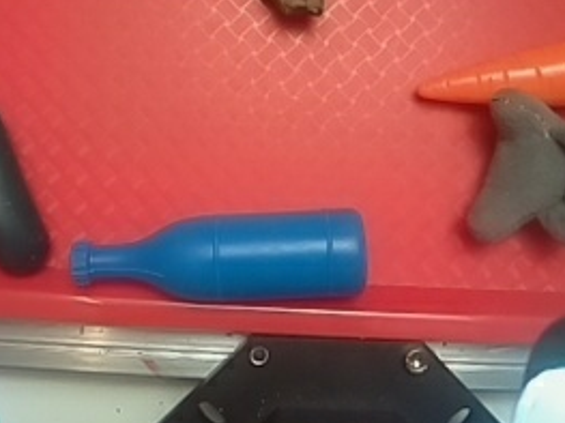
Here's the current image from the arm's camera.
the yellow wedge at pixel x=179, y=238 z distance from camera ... no yellow wedge in this image
measured depth of the spot at x=273, y=254 ... 0.284 metres
